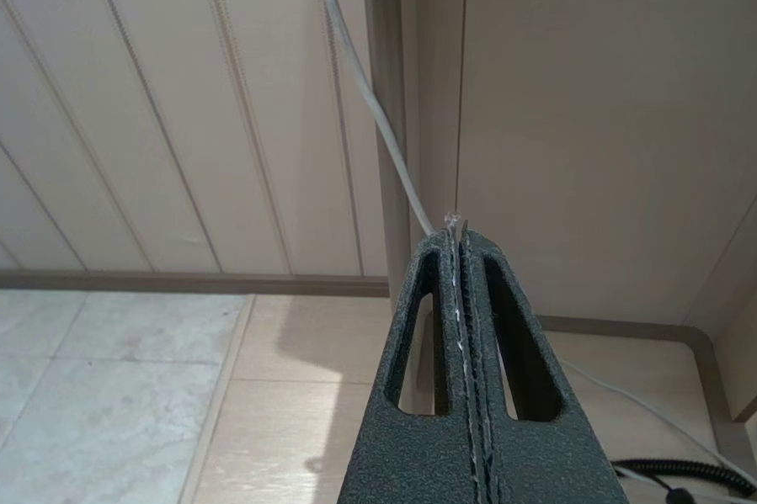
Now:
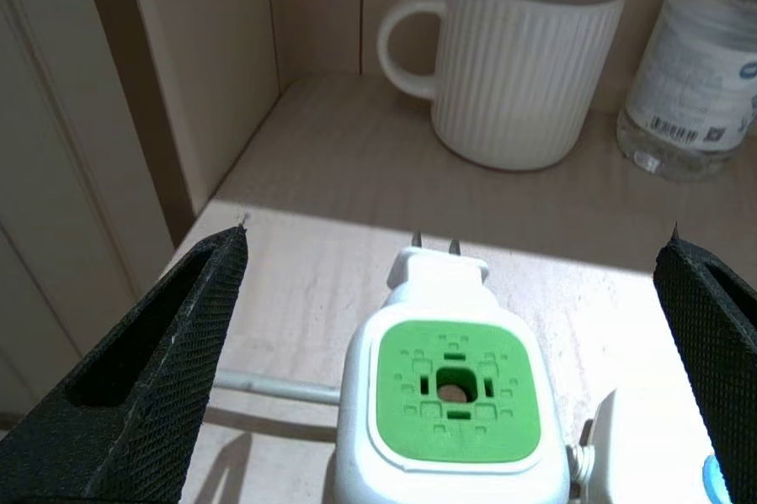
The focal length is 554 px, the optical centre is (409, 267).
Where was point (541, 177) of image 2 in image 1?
out of view
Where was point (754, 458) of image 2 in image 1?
on the gripper
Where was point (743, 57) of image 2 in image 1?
out of view
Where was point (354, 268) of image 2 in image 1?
out of view
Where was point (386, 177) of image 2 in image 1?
out of view
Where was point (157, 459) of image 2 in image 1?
on the gripper
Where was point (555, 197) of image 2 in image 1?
out of view
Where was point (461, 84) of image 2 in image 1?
out of view
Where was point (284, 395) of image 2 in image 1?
out of view
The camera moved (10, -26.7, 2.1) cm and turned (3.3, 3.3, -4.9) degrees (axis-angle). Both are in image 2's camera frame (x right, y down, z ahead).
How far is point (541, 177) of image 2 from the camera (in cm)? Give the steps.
Same point in image 1: out of view, so can't triangulate
Depth ≈ 30.5 cm
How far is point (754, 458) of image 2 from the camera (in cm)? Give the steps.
Same point in image 1: it moves with the camera, so can't triangulate
Depth ≈ 8.2 cm
